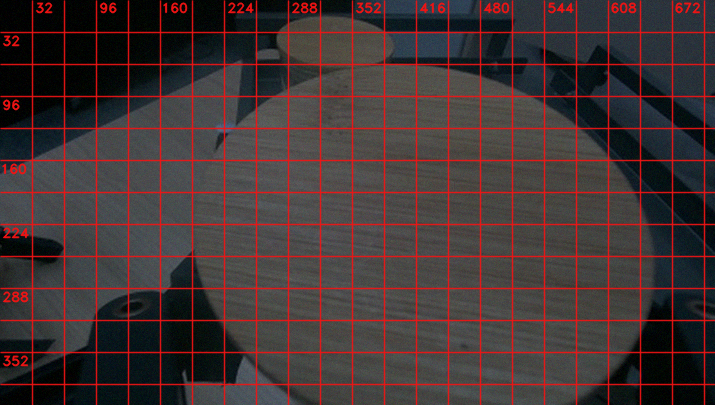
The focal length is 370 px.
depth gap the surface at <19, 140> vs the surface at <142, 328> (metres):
1.065
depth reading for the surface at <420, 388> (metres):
0.051
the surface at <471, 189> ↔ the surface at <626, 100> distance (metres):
2.225
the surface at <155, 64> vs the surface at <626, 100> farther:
surface at <626, 100>
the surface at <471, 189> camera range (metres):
0.072
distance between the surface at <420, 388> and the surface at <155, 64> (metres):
1.594
